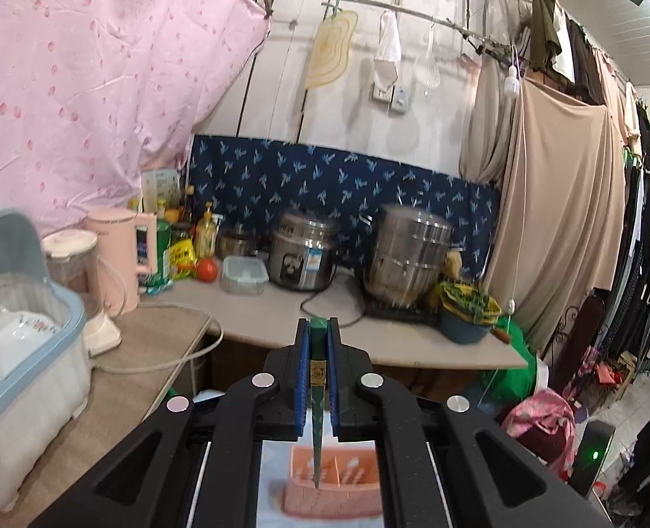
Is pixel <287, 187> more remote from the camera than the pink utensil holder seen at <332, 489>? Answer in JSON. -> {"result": true}
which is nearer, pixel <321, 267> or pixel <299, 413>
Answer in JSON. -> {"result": "pixel <299, 413>"}
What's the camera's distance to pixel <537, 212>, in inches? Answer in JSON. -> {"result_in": 39.2}
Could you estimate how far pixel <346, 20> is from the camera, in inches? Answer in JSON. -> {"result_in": 30.7}
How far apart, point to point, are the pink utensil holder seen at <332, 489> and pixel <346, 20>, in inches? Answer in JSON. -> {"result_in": 52.5}
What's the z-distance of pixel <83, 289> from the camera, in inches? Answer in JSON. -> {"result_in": 18.9}
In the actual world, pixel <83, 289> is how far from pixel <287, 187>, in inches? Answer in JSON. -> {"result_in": 34.6}
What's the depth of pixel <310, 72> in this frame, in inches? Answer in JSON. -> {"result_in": 36.3}
